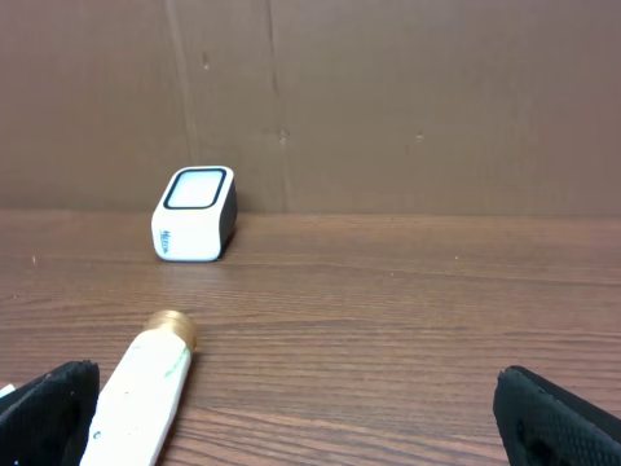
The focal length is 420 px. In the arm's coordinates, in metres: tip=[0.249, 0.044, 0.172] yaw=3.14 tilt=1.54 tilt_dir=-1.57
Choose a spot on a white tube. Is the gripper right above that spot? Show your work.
White tube: pixel (137, 403)
Spot straight below the gripper: below the image
Gap right in the image ≈ -0.122 m
Gap up in the image ≈ 0.136 m
Image right, in the arm's axes = (cos(yaw), sin(yaw)) = (cos(3.14), sin(3.14)) = (-1.000, 0.002)
Image up, in the arm's axes = (-sin(yaw), cos(yaw)) = (-0.002, -1.000)
Move = gap right * image right + gap up * image up = -0.122 * (-1.000, 0.002) + 0.136 * (-0.002, -1.000) = (0.122, -0.136) m
Target = tip + move = (0.249, 0.044) + (0.122, -0.136) = (0.371, -0.092) m
Length of the move = sqrt(0.122^2 + (-0.136)^2) = 0.183 m
Lined up (within 0.02 m)? 0.183 >= 0.02, so no
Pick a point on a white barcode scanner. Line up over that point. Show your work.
White barcode scanner: pixel (194, 214)
Spot straight below the gripper: below the image
Gap right in the image ≈ -0.139 m
Gap up in the image ≈ 0.408 m
Image right, in the arm's axes = (cos(yaw), sin(yaw)) = (cos(3.14), sin(3.14)) = (-1.000, 0.002)
Image up, in the arm's axes = (-sin(yaw), cos(yaw)) = (-0.002, -1.000)
Move = gap right * image right + gap up * image up = -0.139 * (-1.000, 0.002) + 0.408 * (-0.002, -1.000) = (0.138, -0.408) m
Target = tip + move = (0.249, 0.044) + (0.138, -0.408) = (0.387, -0.364) m
Length of the move = sqrt(0.138^2 + (-0.408)^2) = 0.431 m
Lined up to begin with (within 0.02 m)? 0.431 >= 0.02, so no
